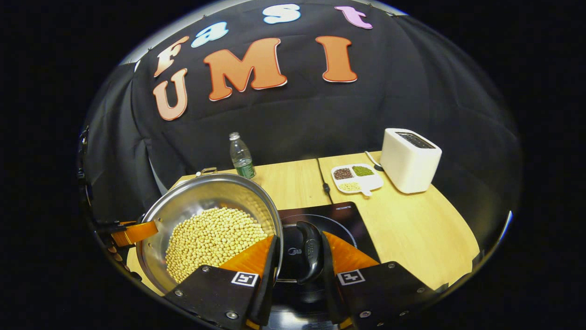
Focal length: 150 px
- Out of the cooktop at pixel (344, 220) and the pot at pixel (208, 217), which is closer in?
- the pot
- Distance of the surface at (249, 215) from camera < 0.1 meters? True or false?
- false
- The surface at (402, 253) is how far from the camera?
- 188 millimeters
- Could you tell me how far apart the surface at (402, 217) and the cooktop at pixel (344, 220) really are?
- 166 millimeters
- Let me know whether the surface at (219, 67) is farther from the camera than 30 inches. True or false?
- false
